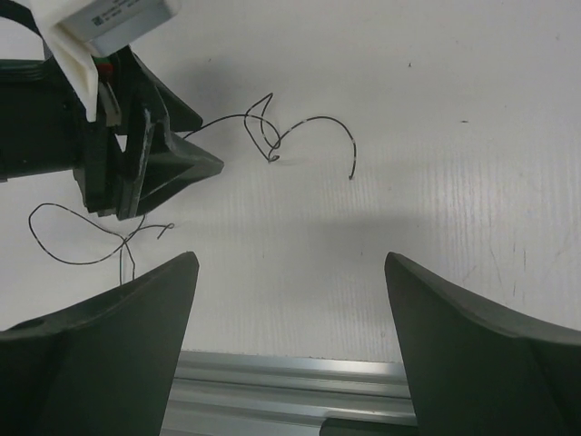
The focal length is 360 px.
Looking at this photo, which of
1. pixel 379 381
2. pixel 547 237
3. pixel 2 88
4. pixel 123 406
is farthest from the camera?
pixel 379 381

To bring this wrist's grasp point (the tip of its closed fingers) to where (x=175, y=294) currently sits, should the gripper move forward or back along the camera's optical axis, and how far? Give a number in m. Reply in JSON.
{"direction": "back", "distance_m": 0.025}

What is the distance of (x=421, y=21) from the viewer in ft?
0.84

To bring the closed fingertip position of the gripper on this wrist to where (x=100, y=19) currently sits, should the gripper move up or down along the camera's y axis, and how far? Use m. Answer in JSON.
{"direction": "up", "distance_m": 0.096}

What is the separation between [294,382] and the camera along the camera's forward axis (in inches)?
11.86

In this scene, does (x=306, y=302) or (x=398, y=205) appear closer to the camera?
(x=398, y=205)

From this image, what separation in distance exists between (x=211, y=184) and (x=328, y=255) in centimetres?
11.8

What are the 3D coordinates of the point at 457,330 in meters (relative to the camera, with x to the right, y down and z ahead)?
(0.040, 0.026, 0.085)

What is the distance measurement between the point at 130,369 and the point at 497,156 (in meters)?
0.26

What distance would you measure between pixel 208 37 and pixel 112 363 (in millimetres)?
296

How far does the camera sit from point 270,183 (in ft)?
0.97

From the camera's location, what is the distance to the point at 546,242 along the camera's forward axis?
24.3 cm

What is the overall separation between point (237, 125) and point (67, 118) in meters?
0.15

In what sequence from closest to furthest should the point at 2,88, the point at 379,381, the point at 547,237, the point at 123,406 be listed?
the point at 123,406 < the point at 2,88 < the point at 547,237 < the point at 379,381

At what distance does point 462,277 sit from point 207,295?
0.21 metres

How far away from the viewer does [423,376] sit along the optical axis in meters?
0.11

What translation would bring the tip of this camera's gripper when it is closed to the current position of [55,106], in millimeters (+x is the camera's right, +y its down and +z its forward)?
(-113, -74, 20)

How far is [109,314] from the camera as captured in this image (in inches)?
3.27

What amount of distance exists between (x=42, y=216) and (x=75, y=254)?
5.8cm

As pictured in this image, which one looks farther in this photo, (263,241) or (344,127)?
(263,241)

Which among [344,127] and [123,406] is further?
[344,127]

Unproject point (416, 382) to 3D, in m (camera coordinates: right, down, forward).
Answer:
(0.040, 0.052, 0.114)

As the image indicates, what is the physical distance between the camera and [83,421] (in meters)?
0.07

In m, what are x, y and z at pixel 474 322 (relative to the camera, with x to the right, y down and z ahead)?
(0.041, 0.022, 0.078)

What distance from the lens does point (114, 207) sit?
217 millimetres

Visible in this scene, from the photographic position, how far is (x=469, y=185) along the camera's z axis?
254mm

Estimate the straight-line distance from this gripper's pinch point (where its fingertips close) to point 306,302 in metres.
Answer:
0.15
